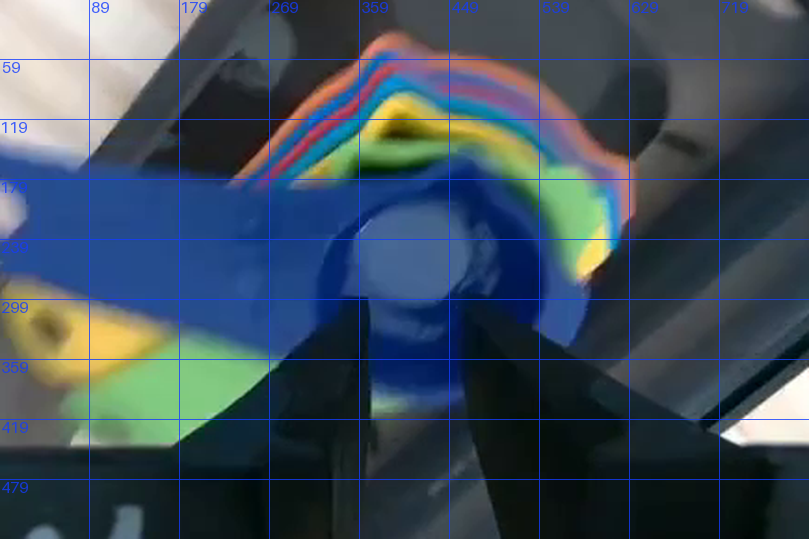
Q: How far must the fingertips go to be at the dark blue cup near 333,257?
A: roughly 0.026 m
